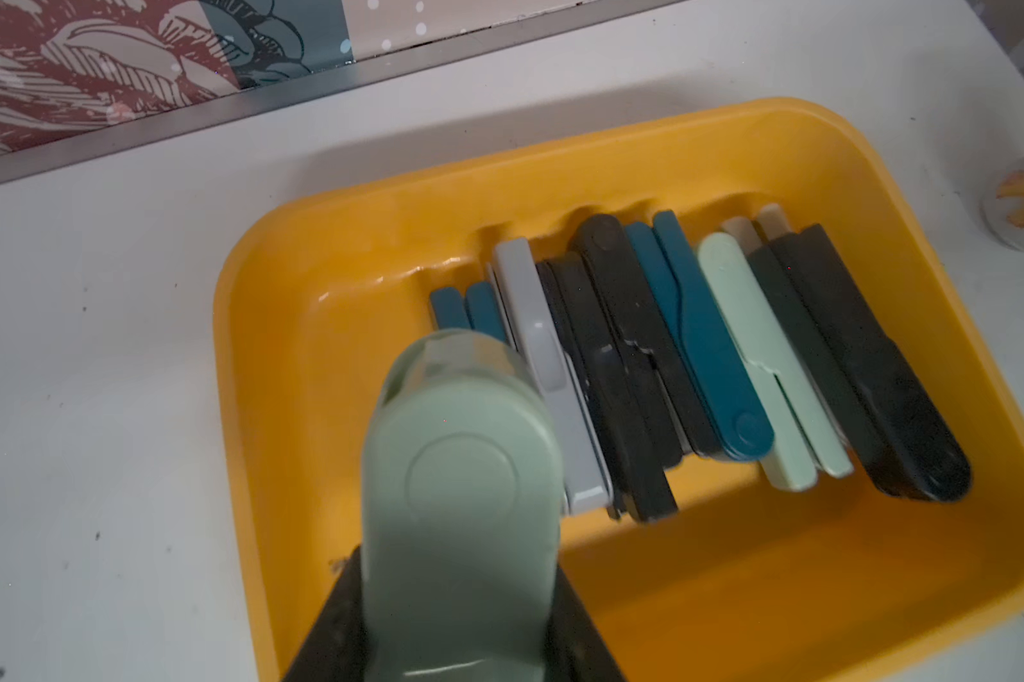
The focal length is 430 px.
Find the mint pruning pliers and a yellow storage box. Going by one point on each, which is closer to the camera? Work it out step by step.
Mint pruning pliers: pixel (460, 475), depth ~ 6.9 cm
Yellow storage box: pixel (770, 610), depth ~ 21.4 cm
Compare the depths: 6.9 < 21.4
Closer to the camera: mint pruning pliers
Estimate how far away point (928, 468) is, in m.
0.205
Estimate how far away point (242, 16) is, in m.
0.284
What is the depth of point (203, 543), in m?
0.230
